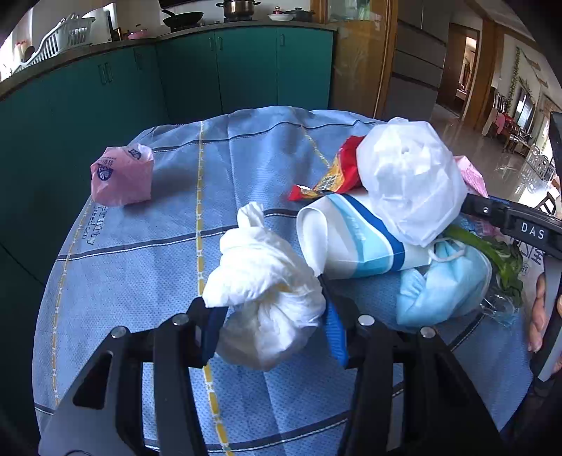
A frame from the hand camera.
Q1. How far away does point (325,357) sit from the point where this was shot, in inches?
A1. 4 in from the camera.

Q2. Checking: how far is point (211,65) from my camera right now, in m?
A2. Point (211,65) sits about 1.17 m away.

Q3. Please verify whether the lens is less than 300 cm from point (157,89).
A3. Yes.

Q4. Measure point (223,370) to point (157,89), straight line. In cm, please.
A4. About 161 cm apart.

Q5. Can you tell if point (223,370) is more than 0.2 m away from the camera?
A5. No.

